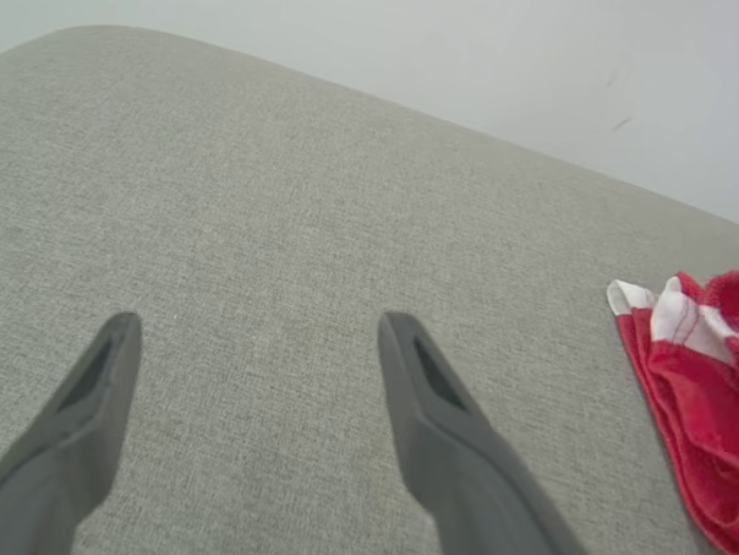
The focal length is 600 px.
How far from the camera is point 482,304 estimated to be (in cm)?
26.4

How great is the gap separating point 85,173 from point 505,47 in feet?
1.53

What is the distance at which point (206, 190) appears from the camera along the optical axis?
0.27 meters

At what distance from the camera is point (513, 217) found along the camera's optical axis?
0.34m

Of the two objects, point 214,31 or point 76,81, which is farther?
point 214,31

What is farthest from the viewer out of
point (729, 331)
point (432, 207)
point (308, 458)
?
point (432, 207)

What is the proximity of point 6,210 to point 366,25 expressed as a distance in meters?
0.46

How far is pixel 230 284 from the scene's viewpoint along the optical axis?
225 millimetres

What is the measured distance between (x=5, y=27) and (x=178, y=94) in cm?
42.9

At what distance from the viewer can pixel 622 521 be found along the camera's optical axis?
209 millimetres

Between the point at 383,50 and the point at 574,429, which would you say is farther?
the point at 383,50

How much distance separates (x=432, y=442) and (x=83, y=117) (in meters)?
0.28

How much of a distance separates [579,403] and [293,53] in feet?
1.59

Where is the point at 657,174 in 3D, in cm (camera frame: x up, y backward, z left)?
(10.5, -66.3, -28.7)

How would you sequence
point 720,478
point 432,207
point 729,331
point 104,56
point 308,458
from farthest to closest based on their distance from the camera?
1. point 104,56
2. point 432,207
3. point 729,331
4. point 720,478
5. point 308,458

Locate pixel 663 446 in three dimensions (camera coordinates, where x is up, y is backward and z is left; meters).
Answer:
(-0.061, -0.238, -0.105)

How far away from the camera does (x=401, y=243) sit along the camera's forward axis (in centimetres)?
28.0

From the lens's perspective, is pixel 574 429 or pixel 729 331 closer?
pixel 574 429

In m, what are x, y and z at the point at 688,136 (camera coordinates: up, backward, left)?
(0.138, -0.641, -0.306)

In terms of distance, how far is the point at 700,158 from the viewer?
2.142 feet

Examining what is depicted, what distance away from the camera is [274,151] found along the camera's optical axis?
31.2 cm

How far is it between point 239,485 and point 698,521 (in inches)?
5.97

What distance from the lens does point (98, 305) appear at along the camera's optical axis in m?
0.20
